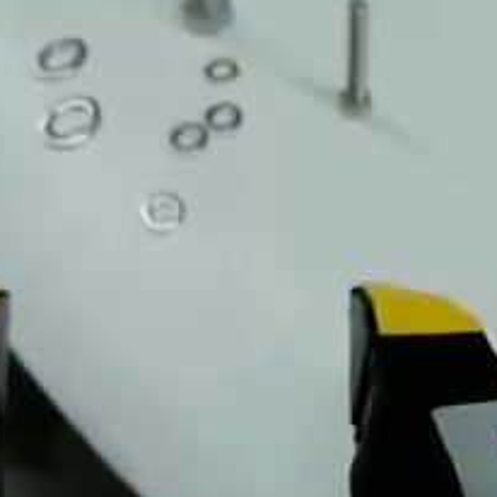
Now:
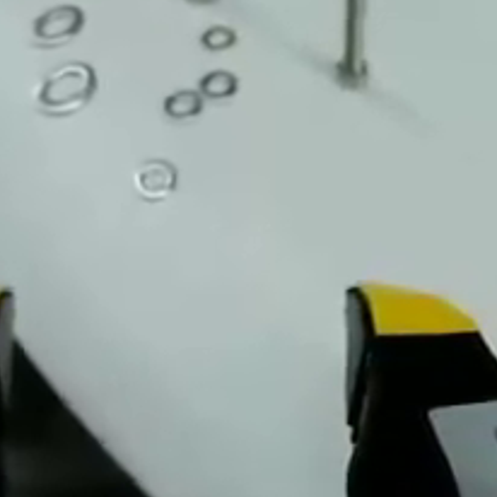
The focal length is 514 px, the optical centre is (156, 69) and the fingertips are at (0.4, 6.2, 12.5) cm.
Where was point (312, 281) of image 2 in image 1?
[314, 303]
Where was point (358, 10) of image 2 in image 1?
[361, 40]
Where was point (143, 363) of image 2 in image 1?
[149, 387]
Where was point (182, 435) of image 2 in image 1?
[188, 455]
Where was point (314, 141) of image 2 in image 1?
[319, 169]
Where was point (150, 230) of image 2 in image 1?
[157, 261]
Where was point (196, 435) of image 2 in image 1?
[202, 455]
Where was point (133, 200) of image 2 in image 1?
[141, 232]
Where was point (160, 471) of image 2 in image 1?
[165, 487]
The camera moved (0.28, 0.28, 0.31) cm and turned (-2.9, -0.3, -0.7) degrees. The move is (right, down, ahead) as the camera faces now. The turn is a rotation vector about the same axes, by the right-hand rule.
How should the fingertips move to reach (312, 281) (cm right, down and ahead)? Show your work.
In image 1: (314, 303)
Lens distortion: too large to triangulate
Depth by eye ~ 17.1 cm
Right of the camera ~ 5.7 cm
Down from the camera ~ 7.8 cm
Offset = (right, down, depth) - fingertips = (5.7, 7.8, 17.1) - (0.4, 6.2, 12.5) = (5.3, 1.6, 4.6) cm
Between the fingers? no
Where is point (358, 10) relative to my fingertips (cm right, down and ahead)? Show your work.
In image 1: (361, 40)
Lens distortion: too large to triangulate
Depth by eye ~ 20.6 cm
Right of the camera ~ 8.6 cm
Down from the camera ~ -2.5 cm
Offset = (right, down, depth) - fingertips = (8.6, -2.5, 20.6) - (0.4, 6.2, 12.5) = (8.2, -8.7, 8.1) cm
Between the fingers? no
